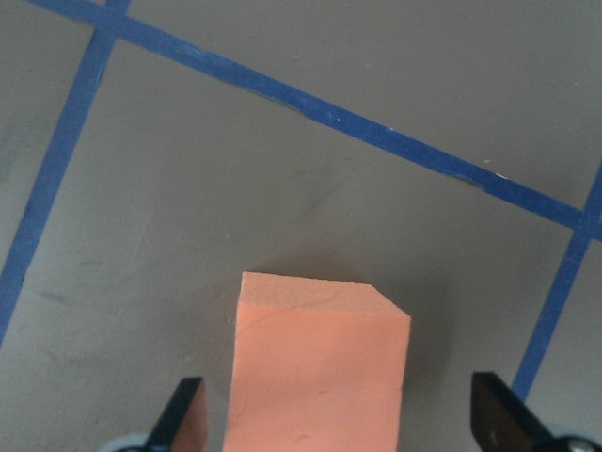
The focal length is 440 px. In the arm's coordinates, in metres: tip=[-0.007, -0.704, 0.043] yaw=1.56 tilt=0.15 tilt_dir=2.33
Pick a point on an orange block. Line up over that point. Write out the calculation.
Orange block: pixel (321, 347)
Spot straight below the gripper: (335, 384)
Offset right in the picture ≈ -0.007 m
Offset up in the picture ≈ 0.019 m
Picture right, in the arm's axes = (cos(yaw), sin(yaw)) = (cos(1.56), sin(1.56)) = (0.011, 1.000)
Picture up, in the arm's axes = (-sin(yaw), cos(yaw)) = (-1.000, 0.011)
Move = offset right × picture right + offset up × picture up = -0.007 × (0.011, 1.000) + 0.019 × (-1.000, 0.011) = (-0.019, -0.007) m
New position = tip + move = (-0.007, -0.704) + (-0.019, -0.007) = (-0.026, -0.711) m
Length of the move = √((-0.019)² + (-0.007)²) = 0.02025 m
Lined up to begin with (within 0.02 m)? 0.02025 ≥ 0.02, so no
